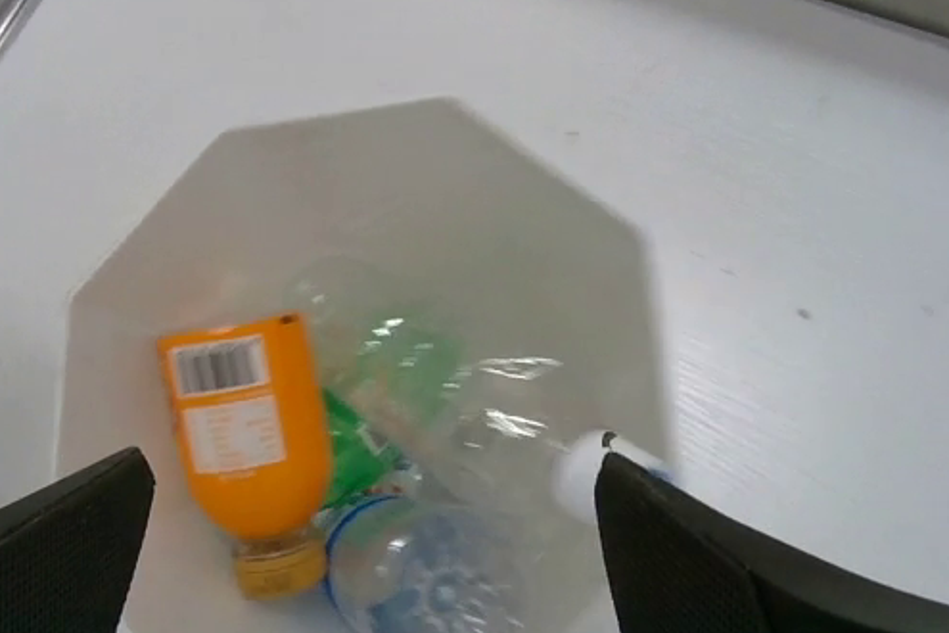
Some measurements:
| the orange bottle at (242, 380) distance (gripper tips) | 15.3 cm |
